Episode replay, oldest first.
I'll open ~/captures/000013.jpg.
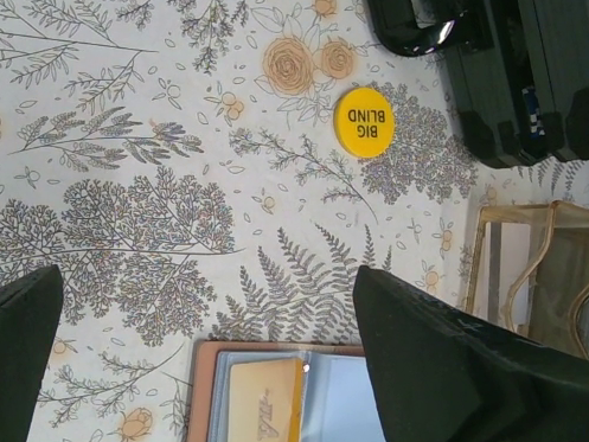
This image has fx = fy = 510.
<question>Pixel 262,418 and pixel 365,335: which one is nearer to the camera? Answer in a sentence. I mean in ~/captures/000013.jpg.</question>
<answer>From the camera's viewpoint, the closer of pixel 262,418 and pixel 365,335 is pixel 365,335.</answer>
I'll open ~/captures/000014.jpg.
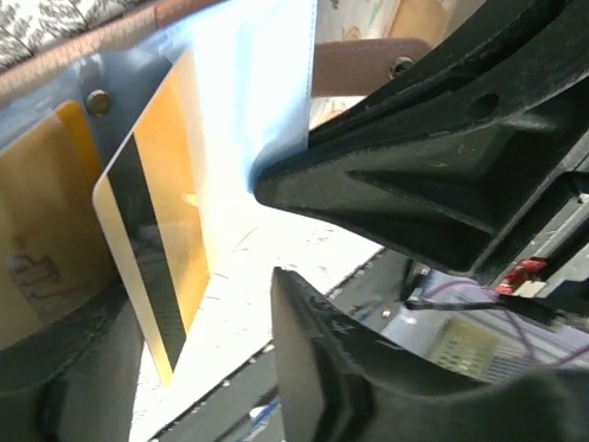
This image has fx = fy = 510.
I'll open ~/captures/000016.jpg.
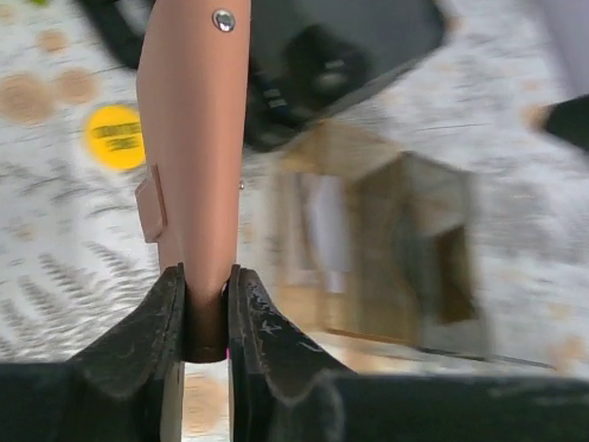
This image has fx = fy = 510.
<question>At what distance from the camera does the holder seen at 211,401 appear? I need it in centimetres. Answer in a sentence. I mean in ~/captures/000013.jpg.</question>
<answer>The z-distance from the camera to the holder seen at 211,401 is 31.1 centimetres.</answer>
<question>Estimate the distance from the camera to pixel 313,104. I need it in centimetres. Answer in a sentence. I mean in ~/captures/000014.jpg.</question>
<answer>Pixel 313,104 is at a depth of 21.4 centimetres.</answer>
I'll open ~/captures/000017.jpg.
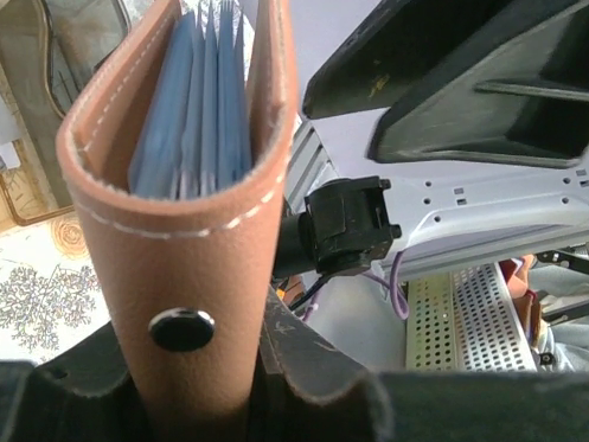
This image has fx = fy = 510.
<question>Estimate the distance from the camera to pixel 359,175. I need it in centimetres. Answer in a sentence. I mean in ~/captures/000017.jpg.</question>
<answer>The depth at pixel 359,175 is 85.2 centimetres.</answer>
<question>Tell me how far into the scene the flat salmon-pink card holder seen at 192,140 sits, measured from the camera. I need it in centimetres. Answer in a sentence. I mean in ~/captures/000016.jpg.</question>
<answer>Relative to the camera, the flat salmon-pink card holder seen at 192,140 sits at a depth of 12.6 centimetres.</answer>
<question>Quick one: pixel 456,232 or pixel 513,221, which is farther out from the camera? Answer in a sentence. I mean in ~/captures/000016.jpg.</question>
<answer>Between pixel 513,221 and pixel 456,232, the greater distance from the camera belongs to pixel 513,221.</answer>
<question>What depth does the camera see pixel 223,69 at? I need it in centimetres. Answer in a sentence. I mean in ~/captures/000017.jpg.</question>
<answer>The depth of pixel 223,69 is 7.4 centimetres.</answer>
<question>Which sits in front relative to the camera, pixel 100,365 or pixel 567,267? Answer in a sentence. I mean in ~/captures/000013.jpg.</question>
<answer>Of pixel 100,365 and pixel 567,267, nearest the camera position is pixel 100,365.</answer>
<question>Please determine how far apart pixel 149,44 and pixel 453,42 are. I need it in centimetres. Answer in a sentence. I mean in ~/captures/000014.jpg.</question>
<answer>Taking depth into account, pixel 149,44 and pixel 453,42 are 9.2 centimetres apart.</answer>
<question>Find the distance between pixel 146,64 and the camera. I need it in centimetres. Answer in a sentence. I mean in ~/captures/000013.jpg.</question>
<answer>Pixel 146,64 lies at roughly 29.4 centimetres from the camera.</answer>
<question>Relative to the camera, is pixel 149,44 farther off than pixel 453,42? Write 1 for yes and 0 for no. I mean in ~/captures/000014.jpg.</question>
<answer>0</answer>
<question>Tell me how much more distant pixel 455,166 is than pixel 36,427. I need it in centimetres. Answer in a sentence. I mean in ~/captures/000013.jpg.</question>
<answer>Taking pixel 36,427 as the reference, pixel 455,166 is farther away by 16.5 centimetres.</answer>
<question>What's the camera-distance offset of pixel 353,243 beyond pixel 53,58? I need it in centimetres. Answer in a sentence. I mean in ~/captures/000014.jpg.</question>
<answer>With pixel 53,58 set to zero depth, pixel 353,243 sits at 23.0 centimetres.</answer>
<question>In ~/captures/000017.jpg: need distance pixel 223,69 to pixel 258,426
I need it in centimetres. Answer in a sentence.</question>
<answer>The segment joining pixel 223,69 and pixel 258,426 has a length of 5.4 centimetres.</answer>
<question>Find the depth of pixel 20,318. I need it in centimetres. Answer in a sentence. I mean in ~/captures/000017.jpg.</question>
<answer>Pixel 20,318 is at a depth of 30.2 centimetres.</answer>
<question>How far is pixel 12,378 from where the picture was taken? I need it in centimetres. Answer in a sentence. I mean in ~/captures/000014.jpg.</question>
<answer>The camera's distance to pixel 12,378 comes out to 6.4 centimetres.</answer>
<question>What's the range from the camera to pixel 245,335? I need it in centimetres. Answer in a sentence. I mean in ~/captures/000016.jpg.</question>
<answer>From where the picture was taken, pixel 245,335 is about 9.2 centimetres away.</answer>
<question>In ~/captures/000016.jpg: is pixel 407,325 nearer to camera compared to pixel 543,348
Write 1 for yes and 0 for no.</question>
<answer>1</answer>
